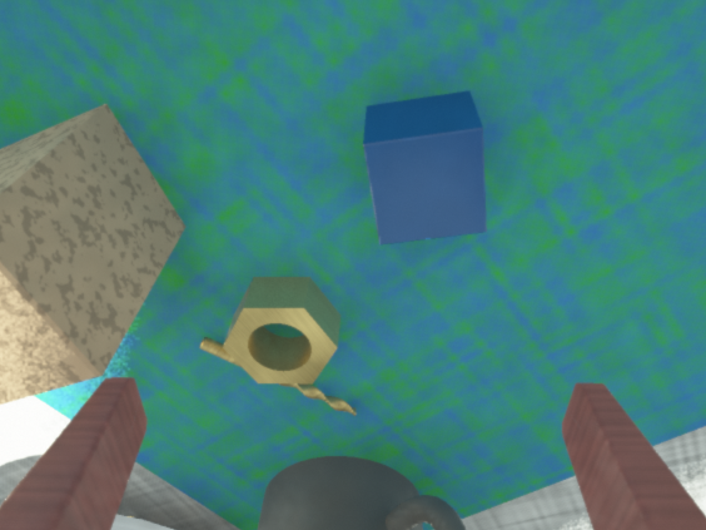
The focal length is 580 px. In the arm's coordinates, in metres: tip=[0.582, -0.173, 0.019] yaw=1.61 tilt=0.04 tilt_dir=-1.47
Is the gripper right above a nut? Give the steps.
Nut: at (281, 351)
Spot straight below the gripper: (365, 228)
Error right in the picture ≈ -0.028 m
Error up in the picture ≈ -0.045 m
Picture right, in the arm's axes = (cos(yaw), sin(yaw)) = (cos(1.61), sin(1.61)) = (-0.039, 0.999)
Picture up, in the arm's axes = (-sin(yaw), cos(yaw)) = (-0.999, -0.039)
Move = error right × picture right + error up × picture up = -0.028 × (-0.039, 0.999) + (-0.045) × (-0.999, -0.039) = (0.046, -0.026) m
Target = tip + move = (0.582, -0.173) + (0.046, -0.026) = (0.628, -0.199) m
Length of the move = √(0.046² + (-0.026)²) = 0.053 m
Lined up (within 0.02 m)? 0.053 ≥ 0.02, so no
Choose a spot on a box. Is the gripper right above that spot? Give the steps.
Box: at (55, 257)
Spot straight below the gripper: (365, 228)
Error right in the picture ≈ -0.064 m
Error up in the picture ≈ 0.022 m, ignoring height (the point only appears below the landing spot because of the viewpoint)
Picture right, in the arm's axes = (cos(yaw), sin(yaw)) = (cos(1.61), sin(1.61)) = (-0.039, 0.999)
Picture up, in the arm's axes = (-sin(yaw), cos(yaw)) = (-0.999, -0.039)
Move = error right × picture right + error up × picture up = -0.064 × (-0.039, 0.999) + 0.022 × (-0.999, -0.039) = (-0.019, -0.065) m
Target = tip + move = (0.582, -0.173) + (-0.019, -0.065) = (0.563, -0.238) m
Length of the move = √((-0.019)² + (-0.065)²) = 0.068 m
Lined up (within 0.02 m)? 0.068 ≥ 0.02, so no
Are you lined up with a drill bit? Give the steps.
Drill bit: at (303, 389)
Spot straight below the gripper: (365, 228)
Error right in the picture ≈ -0.022 m
Error up in the picture ≈ -0.067 m
Picture right, in the arm's axes = (cos(yaw), sin(yaw)) = (cos(1.61), sin(1.61)) = (-0.039, 0.999)
Picture up, in the arm's axes = (-sin(yaw), cos(yaw)) = (-0.999, -0.039)
Move = error right × picture right + error up × picture up = -0.022 × (-0.039, 0.999) + (-0.067) × (-0.999, -0.039) = (0.068, -0.019) m
Target = tip + move = (0.582, -0.173) + (0.068, -0.019) = (0.650, -0.192) m
Length of the move = √(0.068² + (-0.019)²) = 0.071 m
Lined up (within 0.02 m)? 0.071 ≥ 0.02, so no
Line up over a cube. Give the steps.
Cube: at (426, 168)
Spot straight below the gripper: (365, 228)
Error right in the picture ≈ 0.014 m
Error up in the picture ≈ 0.032 m
Picture right, in the arm's axes = (cos(yaw), sin(yaw)) = (cos(1.61), sin(1.61)) = (-0.039, 0.999)
Picture up, in the arm's axes = (-sin(yaw), cos(yaw)) = (-0.999, -0.039)
Move = error right × picture right + error up × picture up = 0.014 × (-0.039, 0.999) + 0.032 × (-0.999, -0.039) = (-0.033, 0.013) m
Target = tip + move = (0.582, -0.173) + (-0.033, 0.013) = (0.549, -0.160) m
Length of the move = √((-0.033)² + 0.013²) = 0.035 m
Lined up before the move (within 0.02 m)? 0.035 ≥ 0.02, so no
